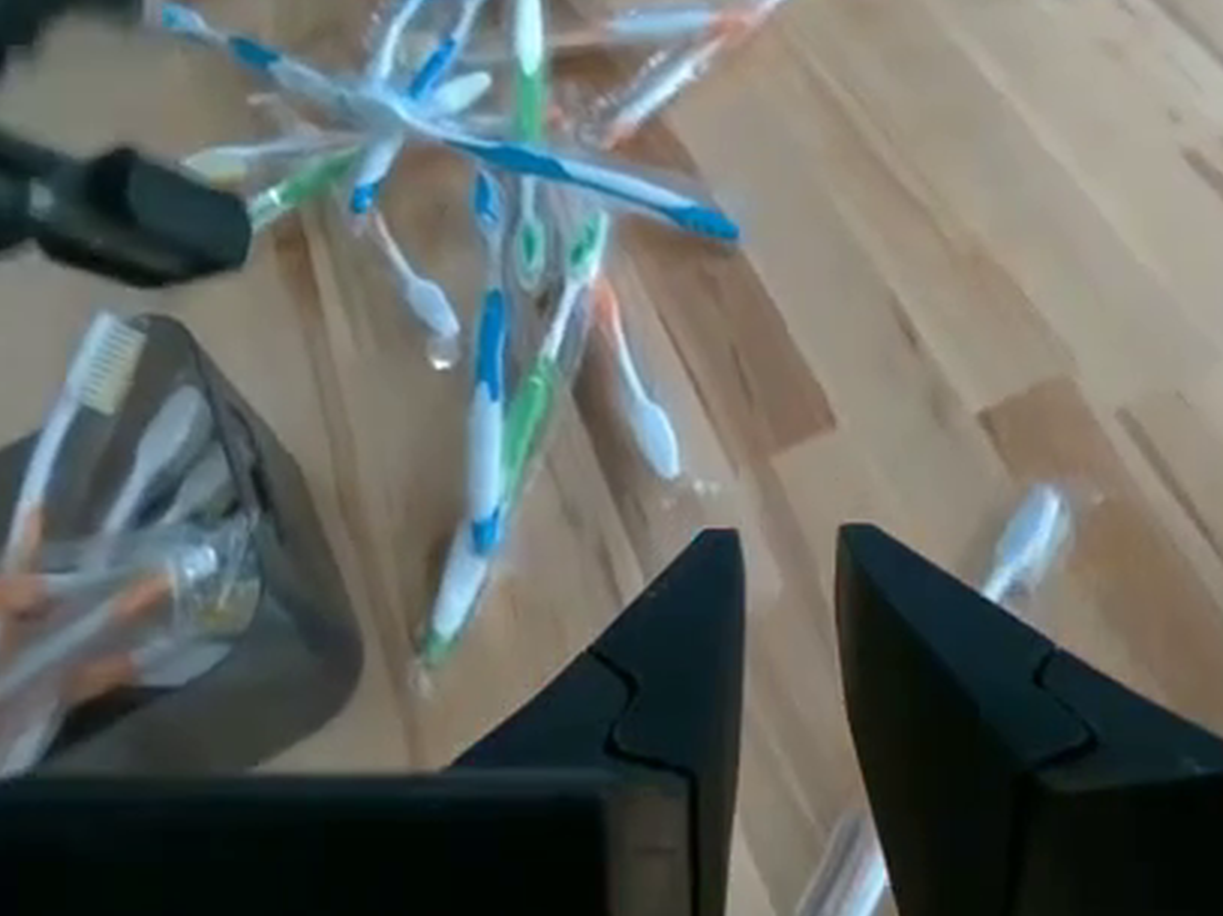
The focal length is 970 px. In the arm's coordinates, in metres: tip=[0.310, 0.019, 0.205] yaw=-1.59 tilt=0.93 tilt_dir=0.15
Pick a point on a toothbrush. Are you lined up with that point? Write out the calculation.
Toothbrush: at (647, 421)
Where the gripper would land if lowered vertically: (896, 825)
Offset right in the picture ≈ -0.077 m
Offset up in the picture ≈ 0.135 m
Picture right, in the arm's axes = (cos(yaw), sin(yaw)) = (cos(-1.59), sin(-1.59)) = (-0.019, -1.000)
Picture up, in the arm's axes = (-sin(yaw), cos(yaw)) = (1.000, -0.019)
Move = offset right × picture right + offset up × picture up = -0.077 × (-0.019, -1.000) + 0.135 × (1.000, -0.019) = (0.136, 0.074) m
Target = tip + move = (0.310, 0.019) + (0.136, 0.074) = (0.446, 0.093) m
Length of the move = √(0.136² + 0.074²) = 0.155 m
Lined up (within 0.02 m)? 0.155 ≥ 0.02, so no
